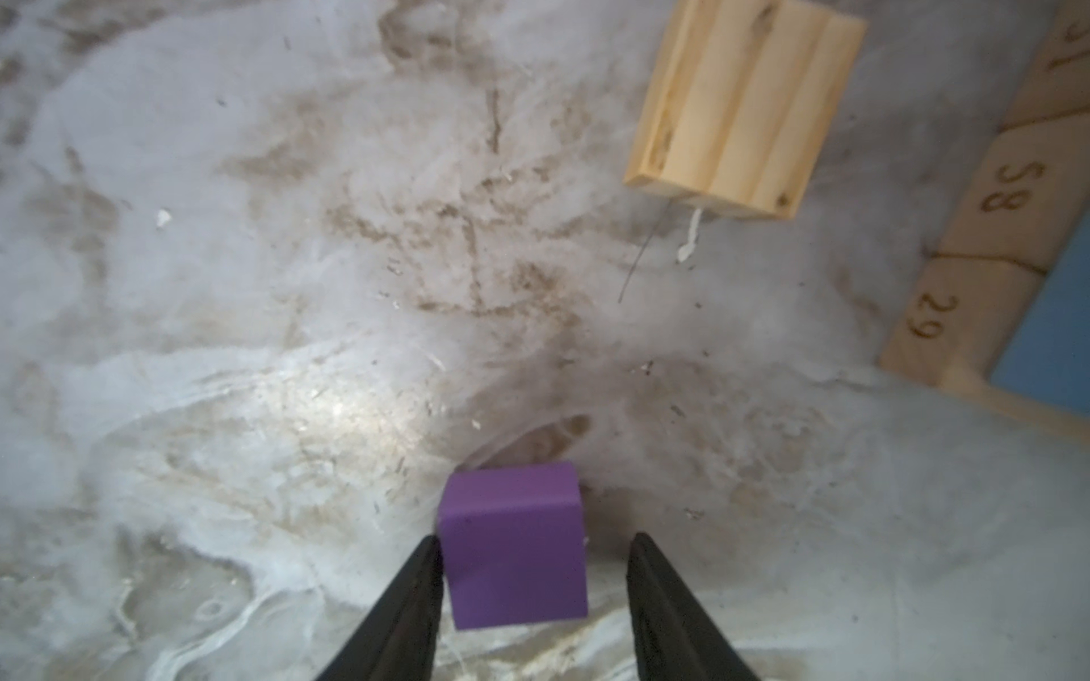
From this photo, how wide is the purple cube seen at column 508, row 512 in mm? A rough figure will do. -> around 31 mm
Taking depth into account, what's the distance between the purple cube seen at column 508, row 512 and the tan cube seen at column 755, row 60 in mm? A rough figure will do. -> around 90 mm
